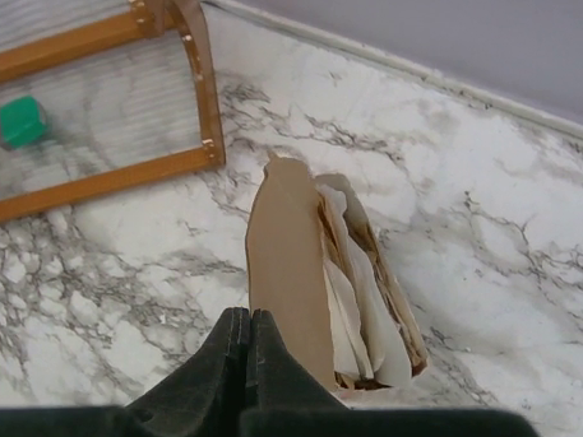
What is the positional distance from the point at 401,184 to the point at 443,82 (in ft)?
0.353

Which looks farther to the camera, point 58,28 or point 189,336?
point 58,28

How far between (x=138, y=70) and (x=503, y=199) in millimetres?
388

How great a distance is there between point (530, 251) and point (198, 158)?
29.7 centimetres

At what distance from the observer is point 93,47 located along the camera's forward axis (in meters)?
0.368

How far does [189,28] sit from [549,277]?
0.374m

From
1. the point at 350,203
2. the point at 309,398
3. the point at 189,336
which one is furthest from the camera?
the point at 189,336

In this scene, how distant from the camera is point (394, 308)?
27.6 cm

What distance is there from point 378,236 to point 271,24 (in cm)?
25.7

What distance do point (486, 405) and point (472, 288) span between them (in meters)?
0.092

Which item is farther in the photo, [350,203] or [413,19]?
[413,19]

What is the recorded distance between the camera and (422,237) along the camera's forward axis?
0.429 meters

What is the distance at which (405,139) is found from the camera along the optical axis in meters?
0.462

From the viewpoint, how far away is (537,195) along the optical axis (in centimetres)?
42.4

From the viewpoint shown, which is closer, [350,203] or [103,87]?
[350,203]

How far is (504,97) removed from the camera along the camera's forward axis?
0.461 metres

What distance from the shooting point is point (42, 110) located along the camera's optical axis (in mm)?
519

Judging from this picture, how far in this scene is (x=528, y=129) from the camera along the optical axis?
17.53 inches

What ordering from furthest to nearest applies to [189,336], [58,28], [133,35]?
[58,28]
[189,336]
[133,35]

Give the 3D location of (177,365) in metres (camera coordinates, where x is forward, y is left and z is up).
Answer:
(0.430, 0.100, -0.130)

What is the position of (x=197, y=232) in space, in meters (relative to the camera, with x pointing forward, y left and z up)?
(0.469, 0.089, -0.014)

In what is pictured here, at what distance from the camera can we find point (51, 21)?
1.699 feet

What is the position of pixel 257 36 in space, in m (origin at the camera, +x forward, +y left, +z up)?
(0.531, 0.036, 0.188)
